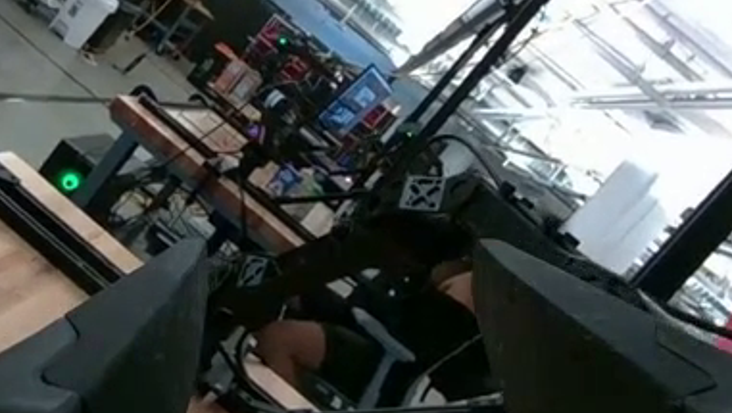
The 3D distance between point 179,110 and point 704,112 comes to three hundred ninety-eight centimetres.
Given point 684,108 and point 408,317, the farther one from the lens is point 684,108.
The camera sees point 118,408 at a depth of six centimetres.
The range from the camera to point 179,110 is two hundred twelve centimetres.
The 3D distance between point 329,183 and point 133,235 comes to one hundred centimetres.
